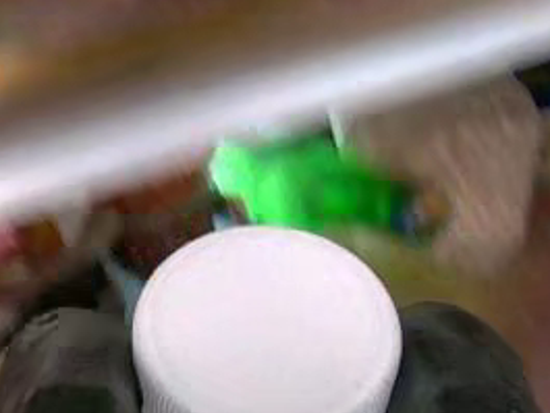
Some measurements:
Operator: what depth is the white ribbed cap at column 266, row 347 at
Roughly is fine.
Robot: 3 in
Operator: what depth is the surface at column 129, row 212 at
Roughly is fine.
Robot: 17 in
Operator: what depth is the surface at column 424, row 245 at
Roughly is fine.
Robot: 17 in
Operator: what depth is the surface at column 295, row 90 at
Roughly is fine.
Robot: 6 in
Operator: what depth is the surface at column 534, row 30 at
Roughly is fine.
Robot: 7 in
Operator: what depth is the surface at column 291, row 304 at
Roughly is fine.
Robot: 3 in
